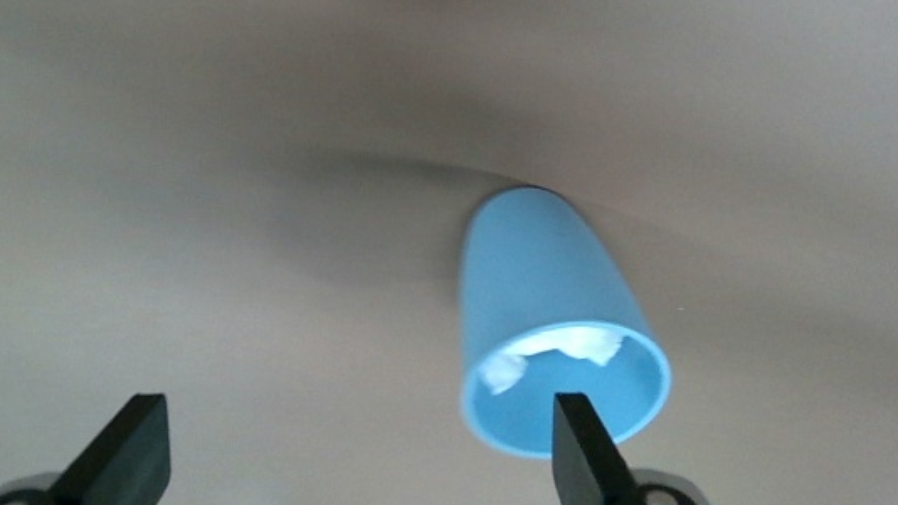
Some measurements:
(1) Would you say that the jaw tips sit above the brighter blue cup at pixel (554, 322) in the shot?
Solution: No.
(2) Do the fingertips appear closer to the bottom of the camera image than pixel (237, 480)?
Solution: No.
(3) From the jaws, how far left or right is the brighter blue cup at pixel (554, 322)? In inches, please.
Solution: 2.4 in right.
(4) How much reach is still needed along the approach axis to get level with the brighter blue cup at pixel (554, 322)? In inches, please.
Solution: 2.3 in.
